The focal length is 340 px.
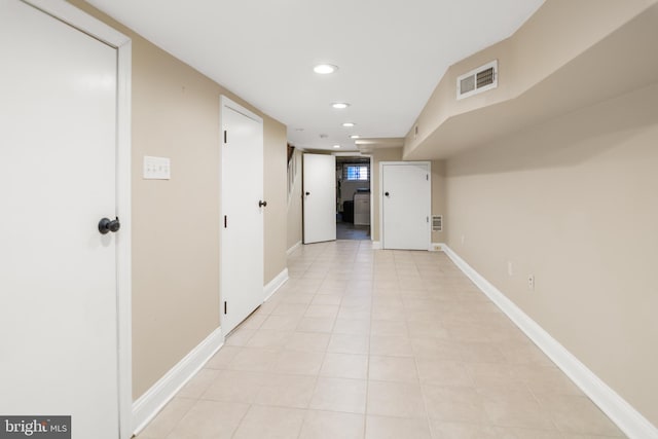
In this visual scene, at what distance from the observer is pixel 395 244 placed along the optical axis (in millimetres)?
6719

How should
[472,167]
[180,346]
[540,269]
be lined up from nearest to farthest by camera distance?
1. [180,346]
2. [540,269]
3. [472,167]

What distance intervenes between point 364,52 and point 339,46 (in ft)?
0.62

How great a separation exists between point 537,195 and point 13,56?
3.13m

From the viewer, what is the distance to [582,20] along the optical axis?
1290 millimetres

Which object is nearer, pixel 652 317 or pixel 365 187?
pixel 652 317

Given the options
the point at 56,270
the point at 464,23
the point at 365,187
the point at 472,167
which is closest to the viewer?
the point at 56,270

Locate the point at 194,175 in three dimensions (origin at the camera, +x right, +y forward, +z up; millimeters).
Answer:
(-919, 2318, 303)

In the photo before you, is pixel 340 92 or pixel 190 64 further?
pixel 340 92

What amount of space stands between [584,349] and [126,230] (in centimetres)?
266

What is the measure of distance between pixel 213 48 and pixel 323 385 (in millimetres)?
2169

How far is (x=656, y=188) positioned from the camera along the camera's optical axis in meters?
1.53

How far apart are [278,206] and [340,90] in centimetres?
176

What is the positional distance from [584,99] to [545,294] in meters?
1.40

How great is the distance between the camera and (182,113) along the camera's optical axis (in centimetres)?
217

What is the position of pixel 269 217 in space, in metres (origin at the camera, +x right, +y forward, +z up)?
(-0.69, 3.93, 0.02)

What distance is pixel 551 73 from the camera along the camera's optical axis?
1536mm

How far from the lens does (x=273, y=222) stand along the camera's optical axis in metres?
4.07

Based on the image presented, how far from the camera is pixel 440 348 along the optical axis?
260 cm

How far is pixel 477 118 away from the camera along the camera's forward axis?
2541 millimetres

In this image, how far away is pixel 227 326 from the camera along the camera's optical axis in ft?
9.23

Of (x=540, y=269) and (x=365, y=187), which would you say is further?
(x=365, y=187)

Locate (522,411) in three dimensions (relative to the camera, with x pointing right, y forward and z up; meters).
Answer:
(1.05, 1.83, -1.04)
